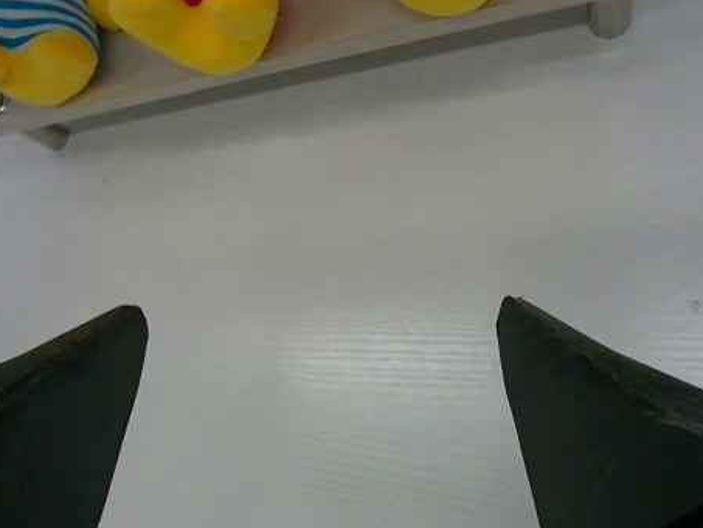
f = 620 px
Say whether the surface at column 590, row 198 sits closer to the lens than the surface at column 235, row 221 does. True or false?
true
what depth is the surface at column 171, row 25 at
0.335 meters
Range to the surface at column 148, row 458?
0.417 meters
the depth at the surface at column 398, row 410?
0.358 meters
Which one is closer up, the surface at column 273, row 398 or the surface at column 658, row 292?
the surface at column 658, row 292
